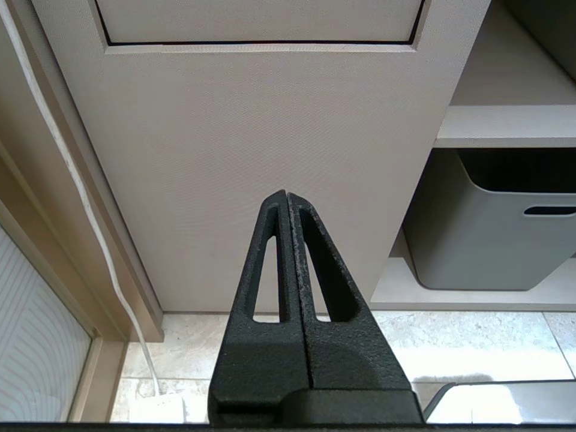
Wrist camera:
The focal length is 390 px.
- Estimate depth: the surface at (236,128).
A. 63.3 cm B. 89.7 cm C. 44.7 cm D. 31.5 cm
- C
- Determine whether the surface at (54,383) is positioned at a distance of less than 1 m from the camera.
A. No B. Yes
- B
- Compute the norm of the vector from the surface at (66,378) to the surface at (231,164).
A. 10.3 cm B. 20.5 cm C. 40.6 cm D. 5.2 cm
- C
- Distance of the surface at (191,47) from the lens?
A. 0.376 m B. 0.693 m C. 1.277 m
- A
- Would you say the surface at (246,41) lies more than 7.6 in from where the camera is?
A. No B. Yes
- B
